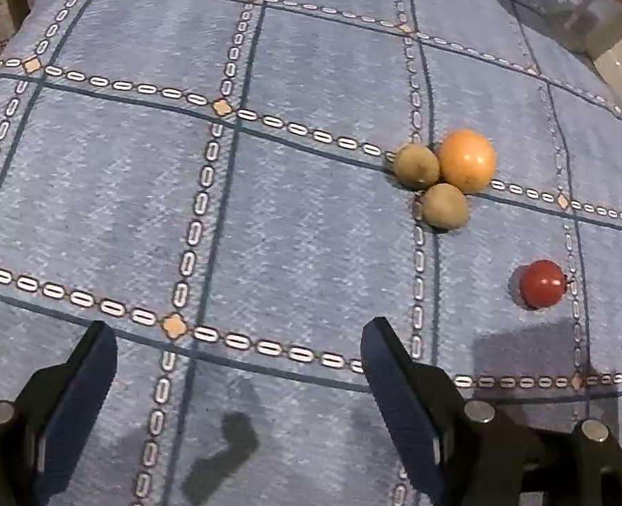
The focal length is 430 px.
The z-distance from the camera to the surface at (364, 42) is 293 mm.
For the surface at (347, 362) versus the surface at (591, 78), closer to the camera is the surface at (347, 362).
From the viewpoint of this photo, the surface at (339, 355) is 213 mm away.
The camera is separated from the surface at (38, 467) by 60 mm.
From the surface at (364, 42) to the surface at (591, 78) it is 271 mm.
